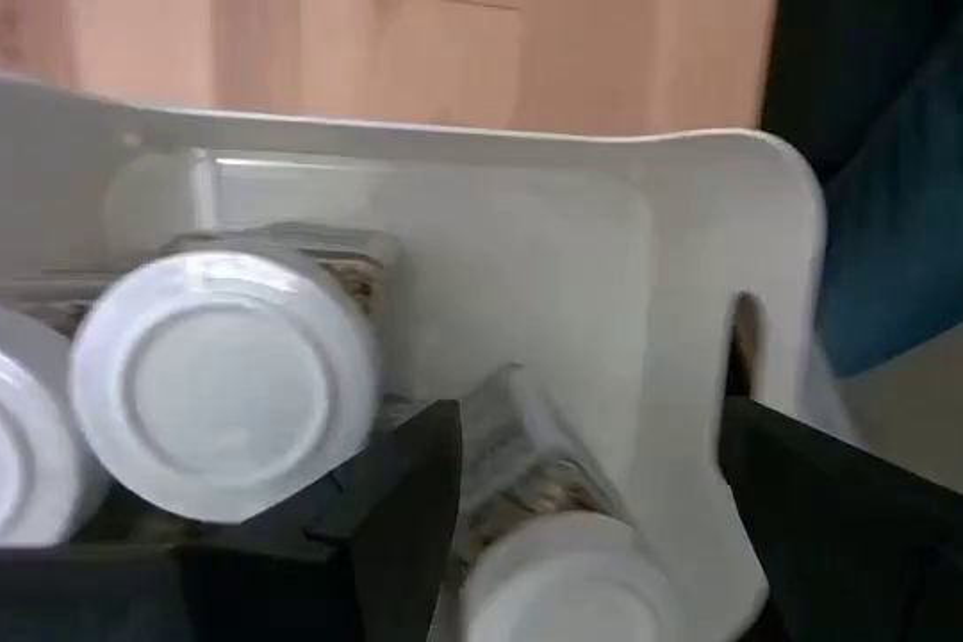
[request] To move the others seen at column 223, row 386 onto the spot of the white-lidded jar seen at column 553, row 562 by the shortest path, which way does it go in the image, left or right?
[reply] right
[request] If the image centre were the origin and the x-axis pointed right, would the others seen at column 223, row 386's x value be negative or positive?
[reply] negative
